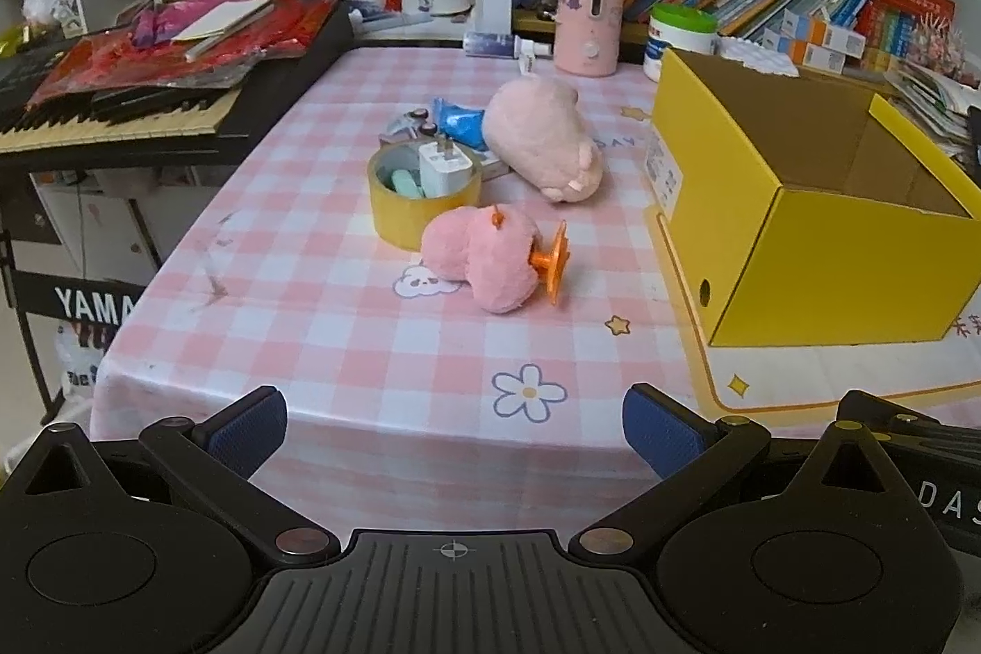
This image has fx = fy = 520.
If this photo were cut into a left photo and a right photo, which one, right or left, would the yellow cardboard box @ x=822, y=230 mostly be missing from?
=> left
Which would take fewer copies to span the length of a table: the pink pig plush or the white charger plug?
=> the pink pig plush
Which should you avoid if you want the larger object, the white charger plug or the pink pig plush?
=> the white charger plug
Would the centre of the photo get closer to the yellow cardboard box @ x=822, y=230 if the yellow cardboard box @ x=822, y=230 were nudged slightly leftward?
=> yes
